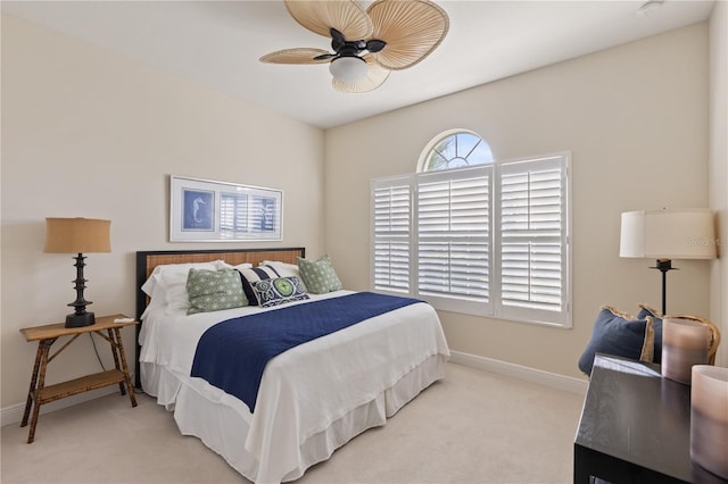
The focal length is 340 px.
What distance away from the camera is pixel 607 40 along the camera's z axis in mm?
2592

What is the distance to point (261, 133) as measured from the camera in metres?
3.94

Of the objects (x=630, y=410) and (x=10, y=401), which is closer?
(x=630, y=410)

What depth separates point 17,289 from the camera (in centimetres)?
239

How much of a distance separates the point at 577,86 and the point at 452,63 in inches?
41.6

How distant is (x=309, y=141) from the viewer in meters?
4.57

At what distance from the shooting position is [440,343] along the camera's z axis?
3010mm

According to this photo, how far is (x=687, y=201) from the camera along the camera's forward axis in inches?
95.1

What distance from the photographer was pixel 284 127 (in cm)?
422

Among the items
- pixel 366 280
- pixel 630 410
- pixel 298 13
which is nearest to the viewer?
pixel 630 410

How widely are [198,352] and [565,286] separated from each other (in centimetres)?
287

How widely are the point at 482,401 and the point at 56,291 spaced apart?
3366mm

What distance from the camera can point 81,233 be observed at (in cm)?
233

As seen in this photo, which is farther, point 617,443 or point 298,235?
point 298,235

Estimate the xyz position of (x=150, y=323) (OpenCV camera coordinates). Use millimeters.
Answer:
(-1726, 658, 2758)

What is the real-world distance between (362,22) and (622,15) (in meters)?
1.86

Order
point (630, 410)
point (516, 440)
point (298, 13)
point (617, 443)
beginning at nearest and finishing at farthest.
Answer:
1. point (617, 443)
2. point (630, 410)
3. point (298, 13)
4. point (516, 440)

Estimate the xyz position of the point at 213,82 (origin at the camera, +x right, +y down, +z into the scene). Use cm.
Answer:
(-147, -156, 332)

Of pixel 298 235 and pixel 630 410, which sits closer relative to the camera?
pixel 630 410

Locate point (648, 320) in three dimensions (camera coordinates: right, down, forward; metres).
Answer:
(1.34, 0.37, 1.61)

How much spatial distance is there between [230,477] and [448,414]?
4.94ft

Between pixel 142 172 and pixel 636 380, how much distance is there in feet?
11.8

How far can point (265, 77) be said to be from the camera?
3219 millimetres
